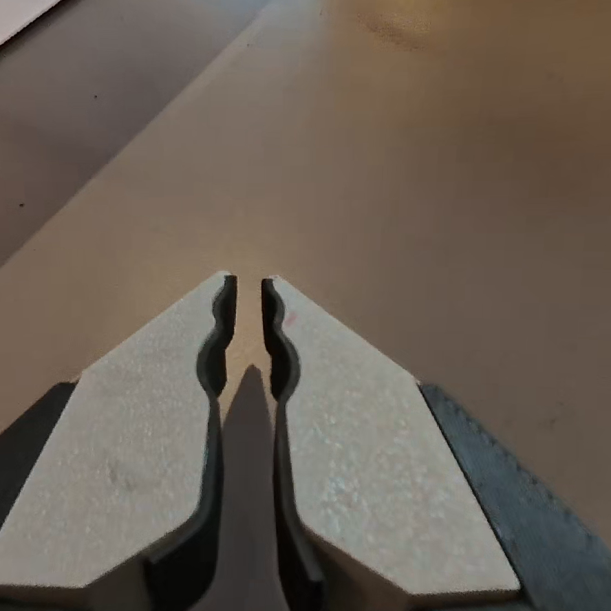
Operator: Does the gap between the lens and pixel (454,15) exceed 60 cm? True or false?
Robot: false
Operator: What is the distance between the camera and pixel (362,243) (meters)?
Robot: 0.198 m
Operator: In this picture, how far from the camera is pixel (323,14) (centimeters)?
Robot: 25.3 cm
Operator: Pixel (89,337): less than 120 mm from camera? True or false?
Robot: false
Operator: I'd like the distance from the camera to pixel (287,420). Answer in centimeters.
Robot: 8.7 cm
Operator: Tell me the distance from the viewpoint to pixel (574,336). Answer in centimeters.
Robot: 18.4 cm
